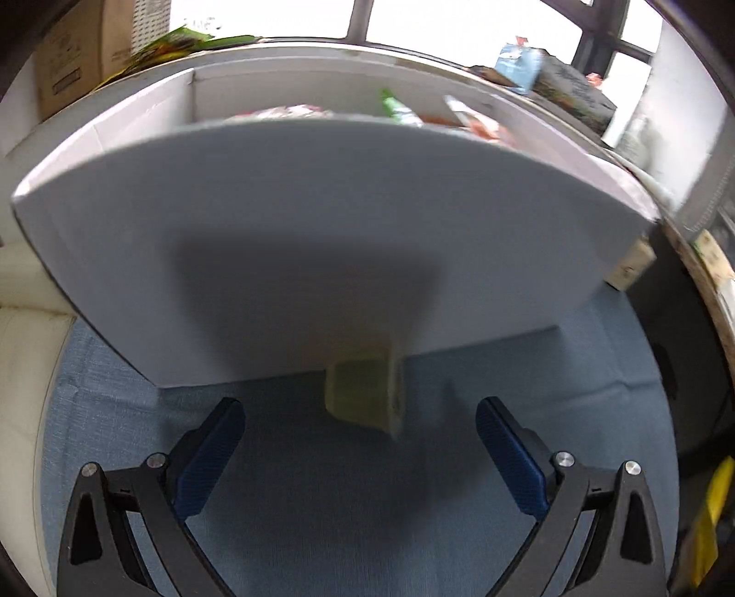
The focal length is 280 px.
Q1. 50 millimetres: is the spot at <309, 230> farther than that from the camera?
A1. yes

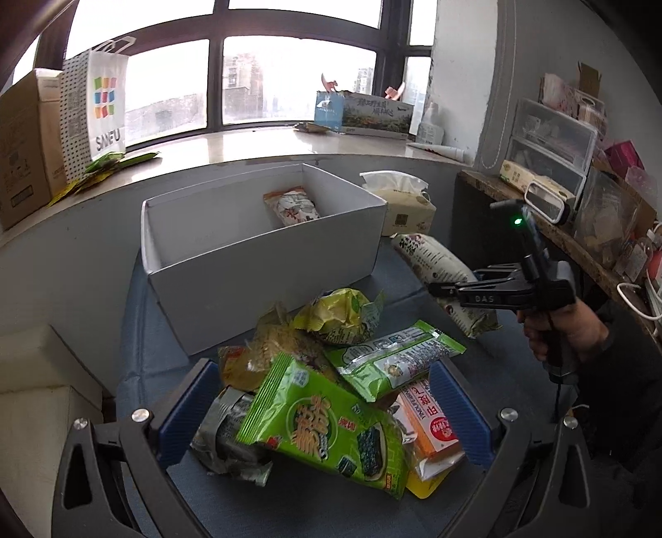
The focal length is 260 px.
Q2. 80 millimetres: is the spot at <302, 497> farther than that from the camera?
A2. yes

